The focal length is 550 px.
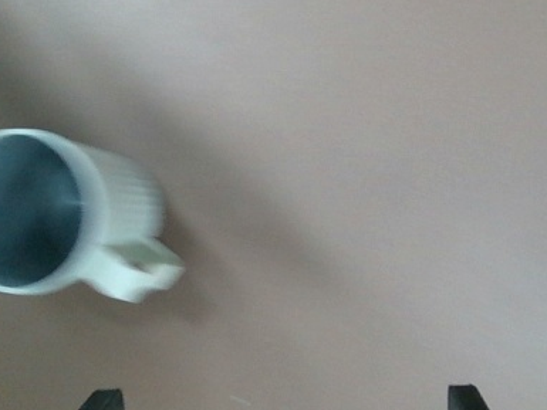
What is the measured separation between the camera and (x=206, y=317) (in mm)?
364

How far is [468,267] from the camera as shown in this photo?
1.126 feet

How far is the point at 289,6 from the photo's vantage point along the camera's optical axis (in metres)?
0.359

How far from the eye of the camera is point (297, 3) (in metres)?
0.359

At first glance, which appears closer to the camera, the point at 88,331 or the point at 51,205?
the point at 51,205

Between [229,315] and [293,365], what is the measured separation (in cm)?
5.2

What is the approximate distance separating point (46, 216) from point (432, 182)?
23.9 cm

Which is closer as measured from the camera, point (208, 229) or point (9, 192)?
point (9, 192)

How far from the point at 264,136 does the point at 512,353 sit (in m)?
0.211

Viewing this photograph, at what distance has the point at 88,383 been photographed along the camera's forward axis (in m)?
0.374

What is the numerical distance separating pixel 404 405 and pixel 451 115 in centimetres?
18.9

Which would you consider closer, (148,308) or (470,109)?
(470,109)

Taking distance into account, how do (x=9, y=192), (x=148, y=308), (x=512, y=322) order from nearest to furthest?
(x=9, y=192) → (x=512, y=322) → (x=148, y=308)

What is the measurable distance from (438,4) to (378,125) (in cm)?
8.8

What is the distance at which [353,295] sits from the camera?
0.353 m

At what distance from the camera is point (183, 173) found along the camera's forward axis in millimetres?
367

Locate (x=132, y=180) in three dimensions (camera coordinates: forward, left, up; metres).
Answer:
(0.338, 0.083, 0.015)

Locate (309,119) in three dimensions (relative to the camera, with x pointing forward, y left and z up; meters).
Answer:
(0.357, -0.024, 0.056)

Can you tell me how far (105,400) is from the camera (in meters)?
0.144

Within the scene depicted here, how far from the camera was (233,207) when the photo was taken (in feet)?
1.191

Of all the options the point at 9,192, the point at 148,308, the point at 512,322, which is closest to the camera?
the point at 9,192

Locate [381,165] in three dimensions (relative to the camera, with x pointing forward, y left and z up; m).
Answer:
(0.351, -0.070, 0.026)

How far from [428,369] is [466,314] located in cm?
4.3
